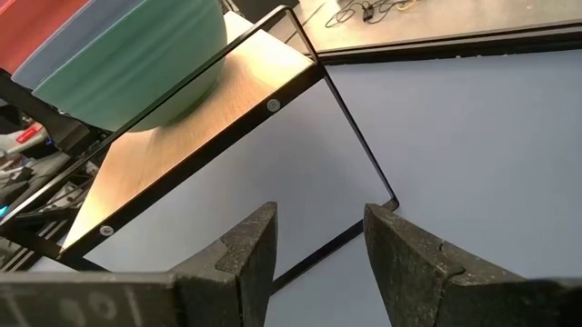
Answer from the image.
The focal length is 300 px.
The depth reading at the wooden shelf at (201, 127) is 20.5 cm.
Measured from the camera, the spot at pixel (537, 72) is 28.4 cm away.
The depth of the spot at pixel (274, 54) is 22.4 cm.
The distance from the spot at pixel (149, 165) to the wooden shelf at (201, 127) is 4.9 cm.
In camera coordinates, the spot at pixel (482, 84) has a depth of 31.1 cm.
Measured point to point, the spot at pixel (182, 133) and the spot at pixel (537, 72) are 33.7 cm apart.
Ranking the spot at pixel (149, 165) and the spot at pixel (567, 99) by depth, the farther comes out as the spot at pixel (567, 99).
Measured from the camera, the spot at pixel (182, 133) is 21.7 cm away.
